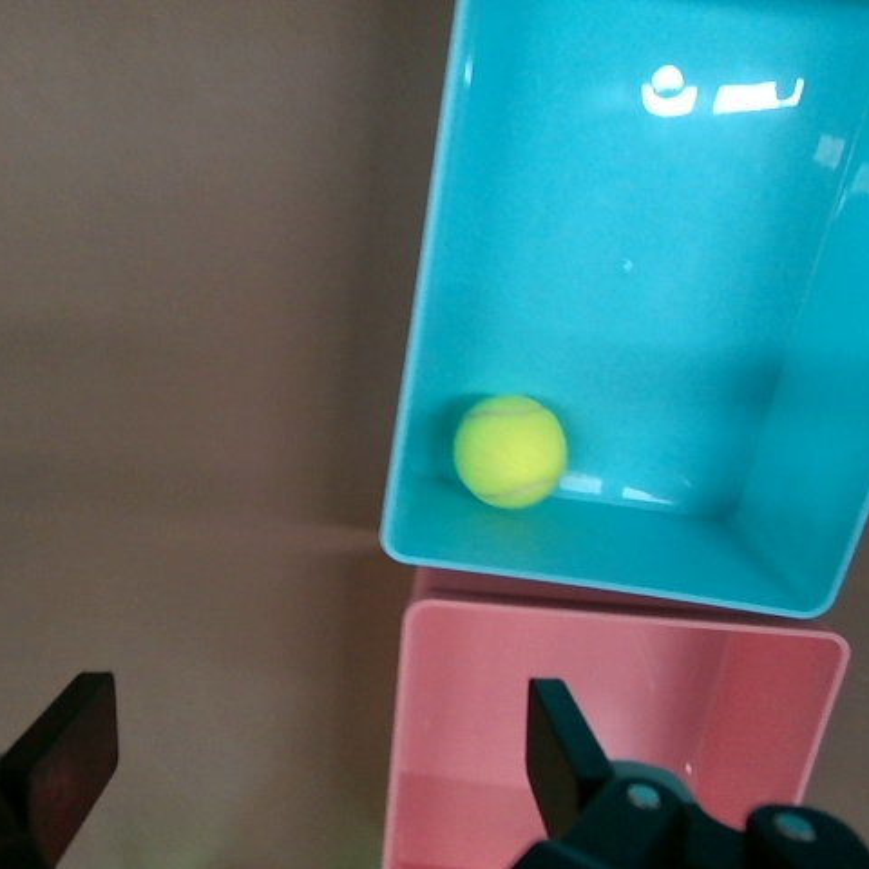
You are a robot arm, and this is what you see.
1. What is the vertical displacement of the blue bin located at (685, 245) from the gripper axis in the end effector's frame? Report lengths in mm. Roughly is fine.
up by 141
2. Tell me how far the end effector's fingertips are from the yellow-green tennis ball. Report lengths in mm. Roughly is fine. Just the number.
240
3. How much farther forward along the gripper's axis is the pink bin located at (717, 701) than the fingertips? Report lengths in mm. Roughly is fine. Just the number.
296
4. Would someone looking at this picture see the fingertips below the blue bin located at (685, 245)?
yes
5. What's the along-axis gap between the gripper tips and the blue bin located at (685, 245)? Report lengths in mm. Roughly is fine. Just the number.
249
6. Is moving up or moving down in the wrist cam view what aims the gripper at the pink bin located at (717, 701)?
down
